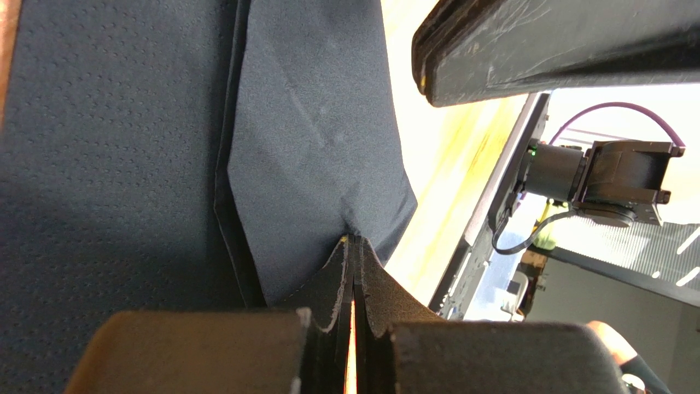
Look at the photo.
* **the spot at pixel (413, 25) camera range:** 147 mm.
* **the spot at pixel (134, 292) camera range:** 82 mm.
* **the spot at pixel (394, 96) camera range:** 150 mm.
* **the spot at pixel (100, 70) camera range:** 64 mm.
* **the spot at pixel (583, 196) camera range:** 388 mm.
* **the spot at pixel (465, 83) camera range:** 74 mm.
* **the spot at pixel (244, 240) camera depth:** 102 mm.
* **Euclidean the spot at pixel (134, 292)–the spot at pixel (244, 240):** 29 mm.
